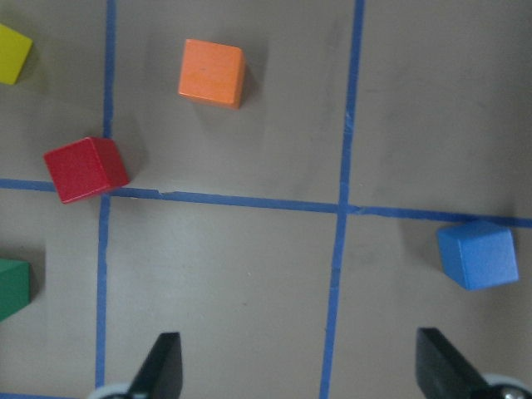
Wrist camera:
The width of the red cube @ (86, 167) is 6.5 centimeters.
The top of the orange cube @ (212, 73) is 4.9 centimeters above the table.
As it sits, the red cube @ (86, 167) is 5.0 centimeters tall.
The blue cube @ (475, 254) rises 5.2 centimeters from the table.
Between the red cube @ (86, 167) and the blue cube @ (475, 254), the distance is 36.0 centimeters.
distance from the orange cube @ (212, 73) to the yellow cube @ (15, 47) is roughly 19.5 centimeters
